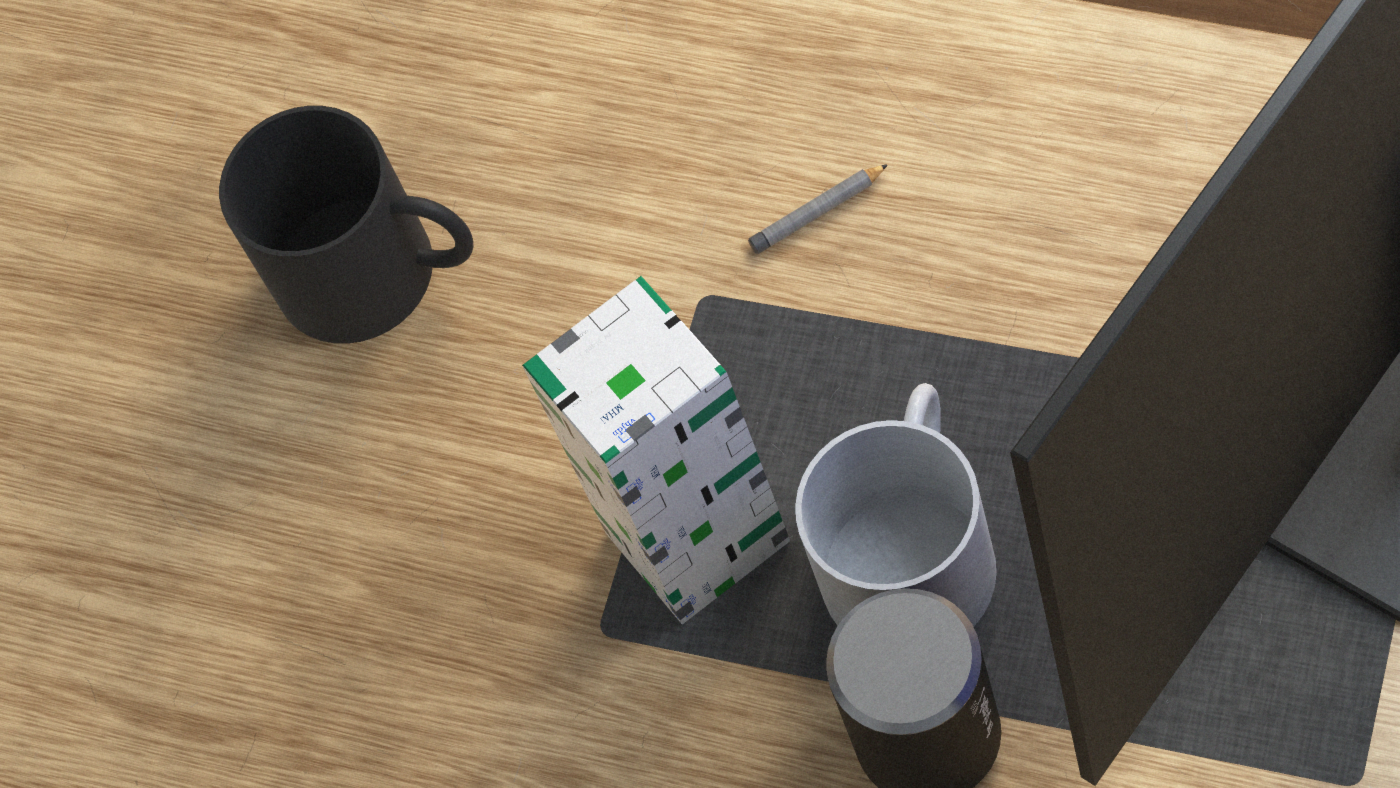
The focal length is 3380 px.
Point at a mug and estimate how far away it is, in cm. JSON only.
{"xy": [896, 514], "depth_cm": 174.7}
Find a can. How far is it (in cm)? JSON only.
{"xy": [914, 691], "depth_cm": 159.0}
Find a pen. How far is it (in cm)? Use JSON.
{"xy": [814, 209], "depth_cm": 182.8}
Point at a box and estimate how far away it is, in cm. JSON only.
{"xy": [659, 448], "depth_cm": 158.9}
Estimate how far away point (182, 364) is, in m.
1.866
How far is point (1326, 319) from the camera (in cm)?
147.9
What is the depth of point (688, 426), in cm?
159.2
